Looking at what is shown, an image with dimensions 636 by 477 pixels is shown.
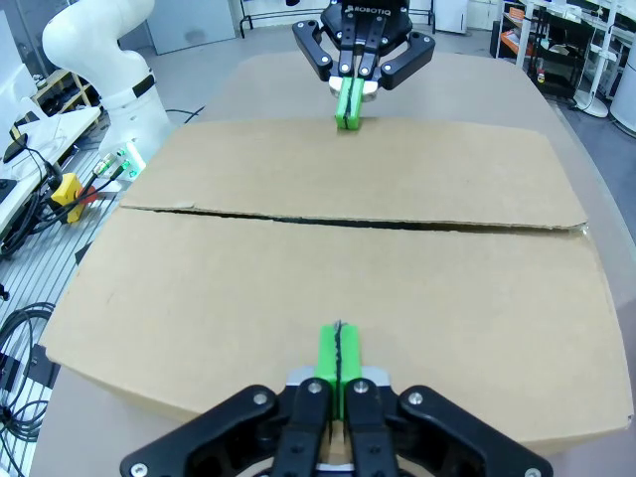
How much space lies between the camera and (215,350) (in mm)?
166

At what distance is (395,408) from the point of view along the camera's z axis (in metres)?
0.095

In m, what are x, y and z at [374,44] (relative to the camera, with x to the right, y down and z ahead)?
(0.046, -0.168, 0.257)

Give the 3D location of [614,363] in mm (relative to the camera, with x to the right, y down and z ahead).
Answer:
(154, 60, 131)

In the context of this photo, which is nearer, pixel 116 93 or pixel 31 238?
pixel 116 93

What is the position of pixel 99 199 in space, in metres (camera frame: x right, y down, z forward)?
(-0.468, -0.104, 0.656)

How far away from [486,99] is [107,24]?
0.634 m

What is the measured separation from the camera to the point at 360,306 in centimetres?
17.9

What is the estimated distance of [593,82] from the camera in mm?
1892

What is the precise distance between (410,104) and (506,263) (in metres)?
0.378

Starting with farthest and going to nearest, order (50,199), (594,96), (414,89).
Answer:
(594,96), (50,199), (414,89)

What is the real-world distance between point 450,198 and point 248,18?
411.1 centimetres

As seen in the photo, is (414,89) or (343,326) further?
(414,89)

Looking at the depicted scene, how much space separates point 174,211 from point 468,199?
20.5cm

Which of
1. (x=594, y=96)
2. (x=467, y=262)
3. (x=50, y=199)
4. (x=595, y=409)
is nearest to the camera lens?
(x=595, y=409)

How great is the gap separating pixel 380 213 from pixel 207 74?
3.133 m

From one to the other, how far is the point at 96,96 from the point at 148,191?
10.849ft

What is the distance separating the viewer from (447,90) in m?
0.513

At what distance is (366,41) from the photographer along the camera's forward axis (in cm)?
25.9

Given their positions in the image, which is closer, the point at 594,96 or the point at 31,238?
the point at 31,238

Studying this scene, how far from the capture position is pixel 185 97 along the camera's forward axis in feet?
8.213

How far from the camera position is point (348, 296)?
0.183 meters

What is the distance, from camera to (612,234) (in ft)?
1.008
